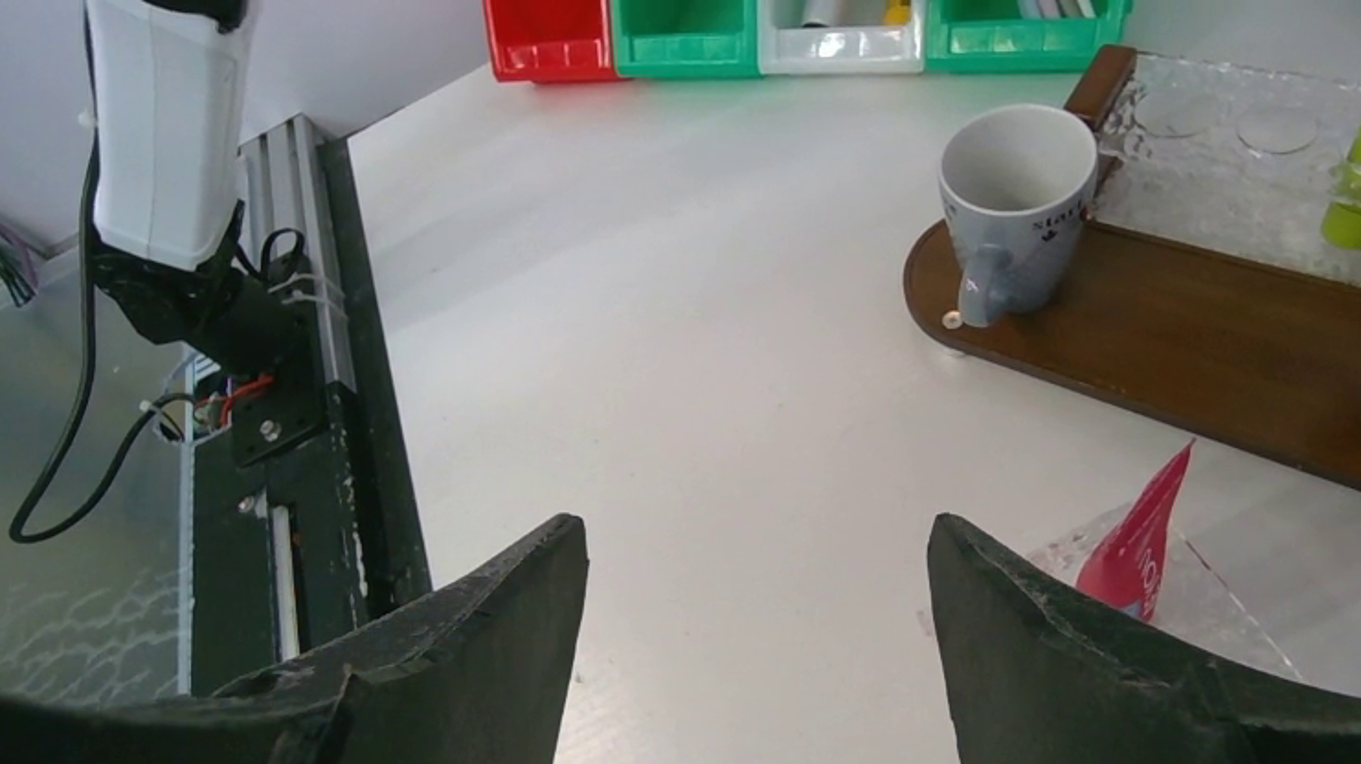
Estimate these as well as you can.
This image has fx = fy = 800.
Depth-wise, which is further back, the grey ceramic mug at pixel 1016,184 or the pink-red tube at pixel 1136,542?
grey ceramic mug
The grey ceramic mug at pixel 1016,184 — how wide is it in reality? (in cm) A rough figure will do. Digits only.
6
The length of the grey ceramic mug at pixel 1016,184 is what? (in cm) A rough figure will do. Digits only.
10
